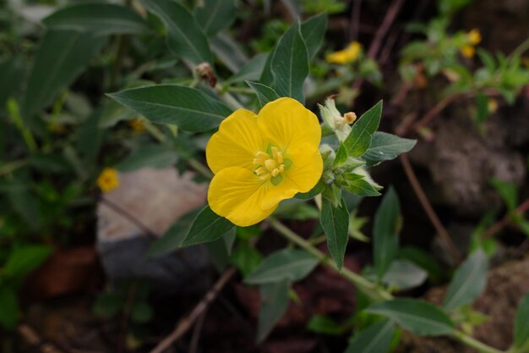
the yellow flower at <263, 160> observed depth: 0.23 metres
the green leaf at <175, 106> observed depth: 0.24 metres
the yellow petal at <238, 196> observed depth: 0.22 metres
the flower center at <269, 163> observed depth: 0.22 metres
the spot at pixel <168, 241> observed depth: 0.34 metres
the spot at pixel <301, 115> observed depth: 0.21 metres
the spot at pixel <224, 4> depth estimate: 0.31 metres
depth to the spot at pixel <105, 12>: 0.33 metres
